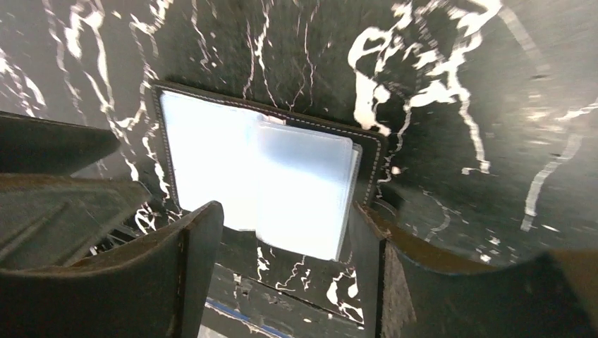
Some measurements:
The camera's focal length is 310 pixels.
Measured at the fingertips, my distance to the card holder at pixel (216, 160) is 3 in.
